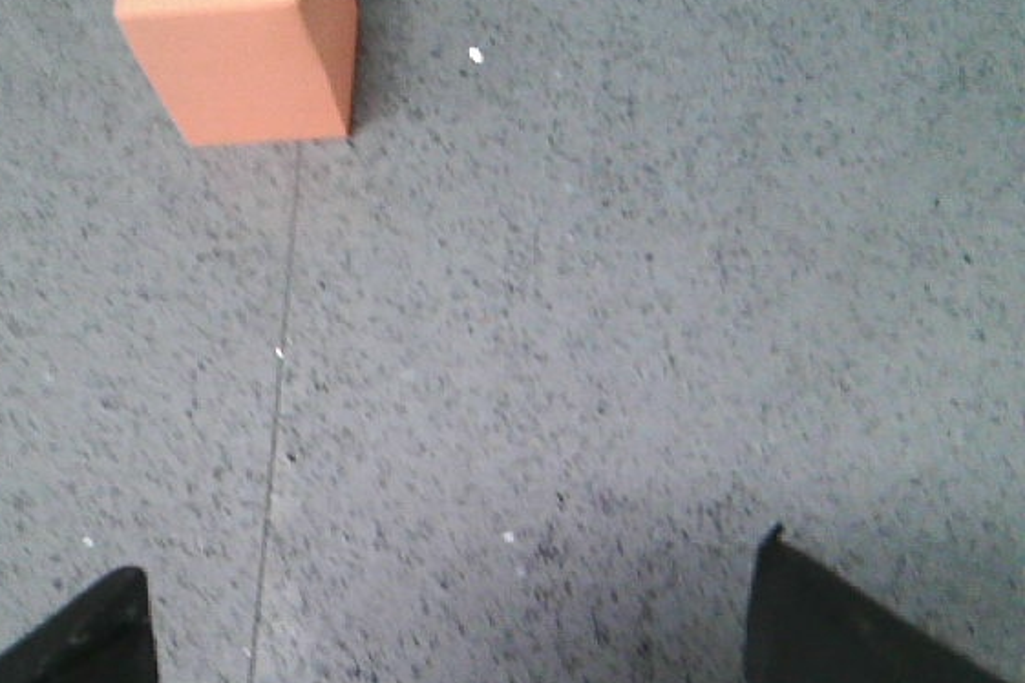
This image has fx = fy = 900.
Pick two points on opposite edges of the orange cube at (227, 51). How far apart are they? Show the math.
True span ~ 7.9 cm
Opposite edges: (132, 51), (355, 51)
Apparent span = 355 - 132 = 223 px
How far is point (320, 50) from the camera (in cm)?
29.4
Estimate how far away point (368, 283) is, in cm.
30.2
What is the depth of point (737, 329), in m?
0.279
